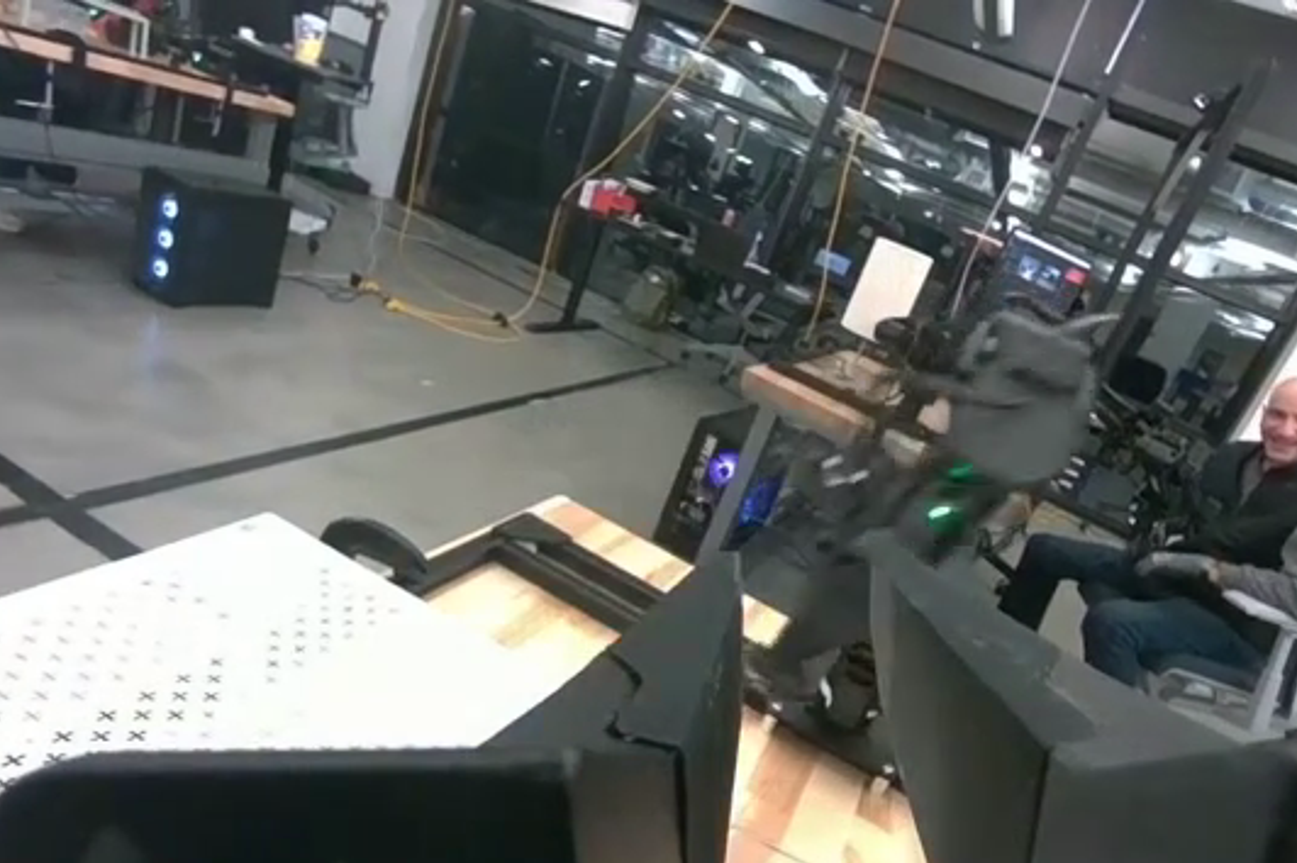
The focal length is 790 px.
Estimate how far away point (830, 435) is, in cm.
213.6
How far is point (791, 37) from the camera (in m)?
4.335
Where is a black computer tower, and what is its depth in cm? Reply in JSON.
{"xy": [215, 235], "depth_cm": 327.4}
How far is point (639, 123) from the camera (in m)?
4.690
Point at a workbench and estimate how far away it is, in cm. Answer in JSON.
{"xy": [106, 62], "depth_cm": 289.8}
